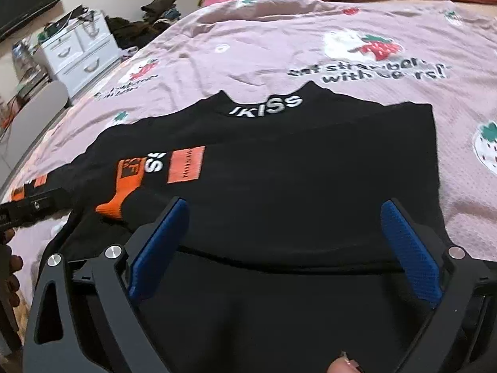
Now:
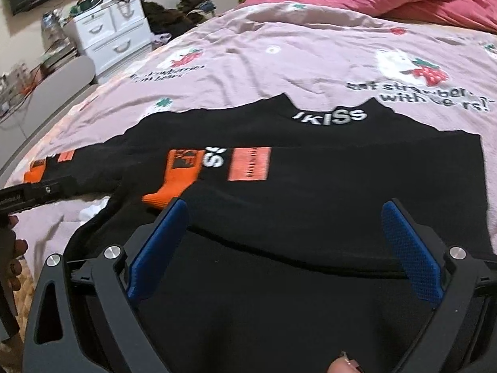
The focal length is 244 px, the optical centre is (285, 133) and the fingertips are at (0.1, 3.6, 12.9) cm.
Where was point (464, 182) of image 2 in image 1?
[410, 159]
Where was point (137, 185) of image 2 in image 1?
[92, 198]
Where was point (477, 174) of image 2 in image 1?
[428, 148]
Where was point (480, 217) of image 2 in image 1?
[430, 197]
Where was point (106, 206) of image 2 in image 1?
[68, 221]
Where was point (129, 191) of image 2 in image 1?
[85, 204]
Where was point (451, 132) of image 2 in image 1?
[397, 105]
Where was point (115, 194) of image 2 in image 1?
[74, 209]
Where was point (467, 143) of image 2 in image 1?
[416, 115]
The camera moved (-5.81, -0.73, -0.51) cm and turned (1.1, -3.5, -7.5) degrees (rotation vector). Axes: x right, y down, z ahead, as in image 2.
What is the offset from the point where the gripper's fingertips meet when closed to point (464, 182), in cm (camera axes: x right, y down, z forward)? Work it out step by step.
Same point in image 1: (410, 159)
Lens distortion: too large to triangulate
Estimated depth: about 18.1 cm
Right of the camera: about 17.0 cm
Down from the camera: about 4.6 cm
From the fingertips = (right, down, depth) - fingertips = (17.0, 4.6, 18.1) - (0.1, 3.6, 12.9) = (16.9, 1.0, 5.2) cm
Is that point where the fingertips would close? no
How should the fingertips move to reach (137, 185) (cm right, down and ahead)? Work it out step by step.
Same point in image 1: (92, 198)
Lens distortion: too large to triangulate
Estimated depth: about 23.4 cm
Right of the camera: about -16.6 cm
Down from the camera: about 5.9 cm
From the fingertips = (right, down, depth) - fingertips = (-16.6, 5.9, 23.4) - (0.1, 3.6, 12.9) = (-16.7, 2.3, 10.5) cm
Is that point where the fingertips would close? no
